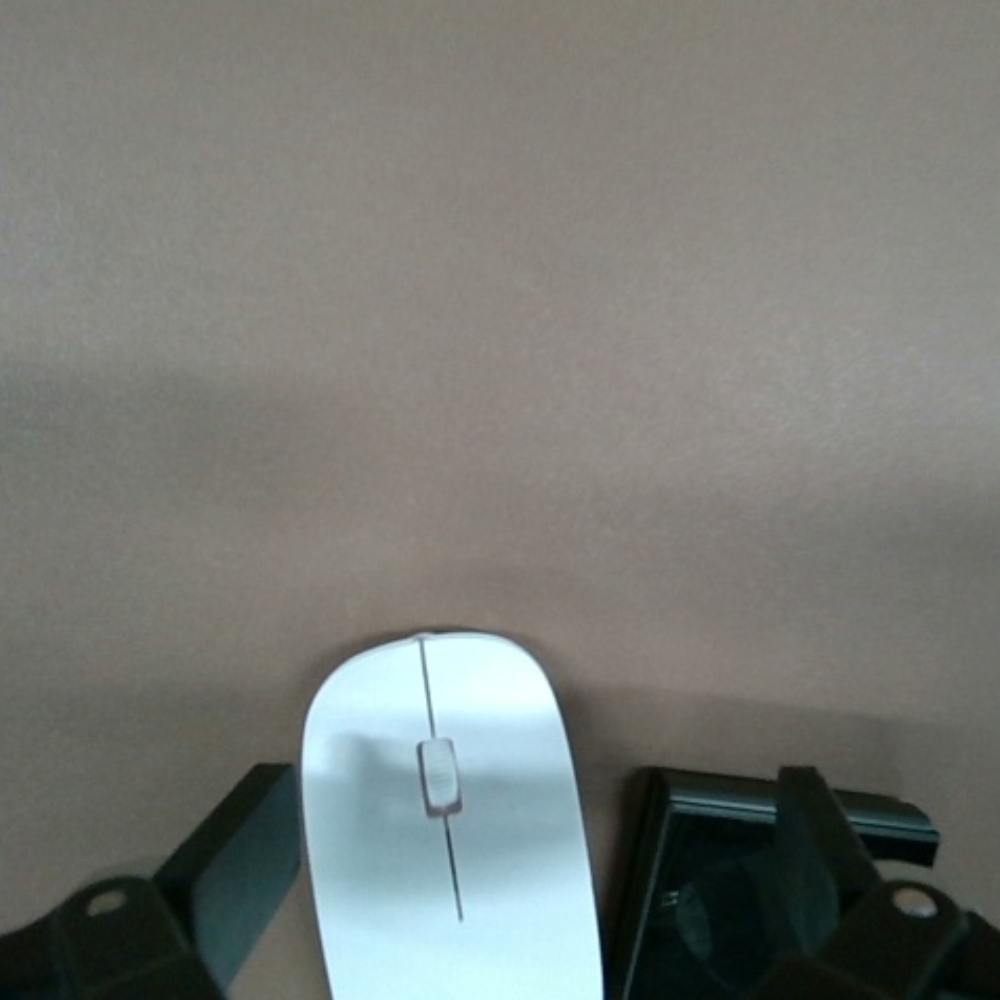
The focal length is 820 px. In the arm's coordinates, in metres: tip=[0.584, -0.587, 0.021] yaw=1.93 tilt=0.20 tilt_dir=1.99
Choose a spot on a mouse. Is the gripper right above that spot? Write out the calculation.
Mouse: at (448, 864)
Going straight down, the gripper lands at: (534, 801)
Offset right in the image ≈ -0.017 m
Offset up in the image ≈ -0.012 m
Image right, in the arm's axes = (cos(yaw), sin(yaw)) = (cos(1.93), sin(1.93)) = (-0.352, 0.936)
Image up, in the arm's axes = (-sin(yaw), cos(yaw)) = (-0.936, -0.352)
Move = offset right × image right + offset up × image up = -0.017 × (-0.352, 0.936) + (-0.012) × (-0.936, -0.352) = (0.017, -0.012) m
Target = tip + move = (0.584, -0.587) + (0.017, -0.012) = (0.601, -0.599) m
Distance to move = √(0.017² + (-0.012)²) = 0.021 m
Lined up (within 0.02 m)? 0.021 ≥ 0.02, so no
